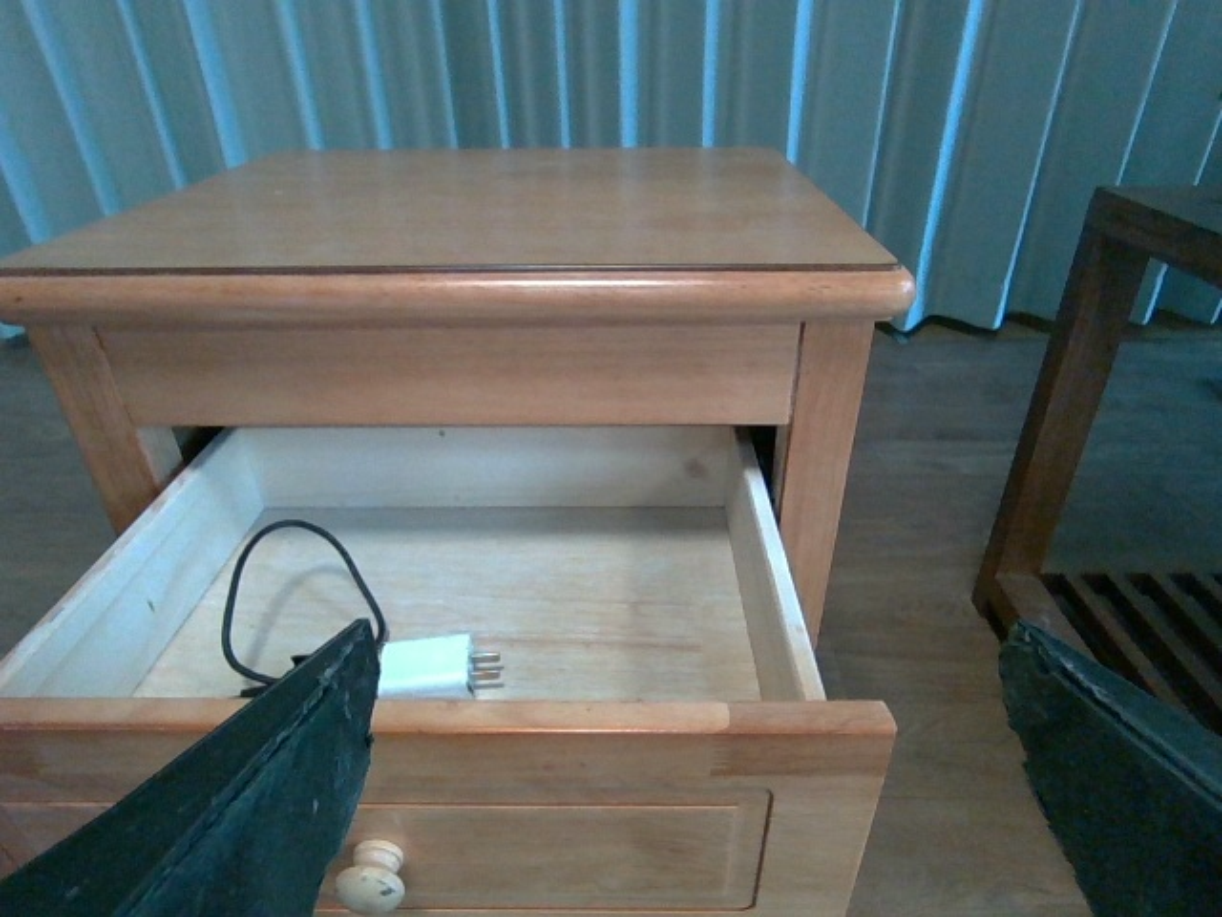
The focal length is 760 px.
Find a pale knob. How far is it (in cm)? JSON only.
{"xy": [367, 887], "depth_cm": 27.0}
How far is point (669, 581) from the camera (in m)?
0.471
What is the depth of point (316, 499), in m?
0.538
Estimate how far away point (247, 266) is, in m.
0.377
